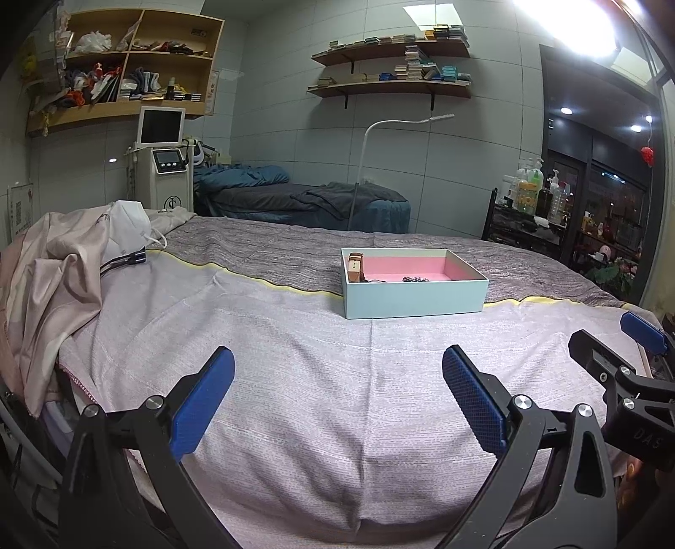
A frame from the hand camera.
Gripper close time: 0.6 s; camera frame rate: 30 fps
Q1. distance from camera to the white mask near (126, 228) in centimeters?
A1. 35.1 cm.

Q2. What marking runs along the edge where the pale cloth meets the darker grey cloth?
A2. A yellow stripe

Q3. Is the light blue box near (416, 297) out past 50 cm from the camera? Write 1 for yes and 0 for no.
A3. 0

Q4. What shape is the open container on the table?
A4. Rectangular

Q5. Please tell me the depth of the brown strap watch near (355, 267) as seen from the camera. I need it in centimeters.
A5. 35.9 cm.

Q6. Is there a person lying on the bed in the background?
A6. No

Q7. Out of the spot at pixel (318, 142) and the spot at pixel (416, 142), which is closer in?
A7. The spot at pixel (416, 142).

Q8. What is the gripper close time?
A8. 0.6 s

